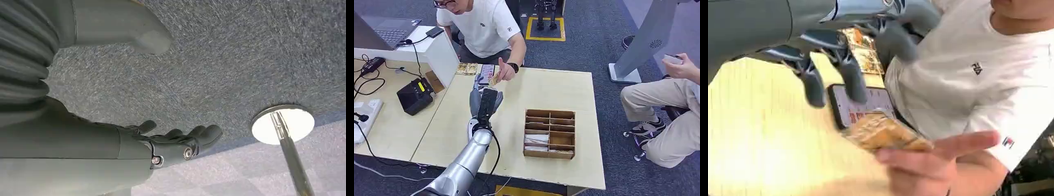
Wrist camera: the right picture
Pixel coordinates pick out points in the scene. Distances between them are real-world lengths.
1. How far are pixel [1021, 99] and pixel [880, 182] from each other? Use a full sentence.
Measured in 3D, the distance from pixel [1021, 99] to pixel [880, 182] is 28.0 centimetres.
2. What is the true 3D distance from pixel [1030, 100] to pixel [1032, 126]? Tell me briefly.
Pixel [1030, 100] and pixel [1032, 126] are 4.4 centimetres apart.
3. What's the depth to pixel [1021, 99]? Tell me briefly.
Measured from the camera, pixel [1021, 99] is 47.4 centimetres away.
4. Compute the norm of the vector from pixel [990, 61] to pixel [1004, 66]. Use a full sentence.
The segment joining pixel [990, 61] and pixel [1004, 66] has a length of 2.8 centimetres.
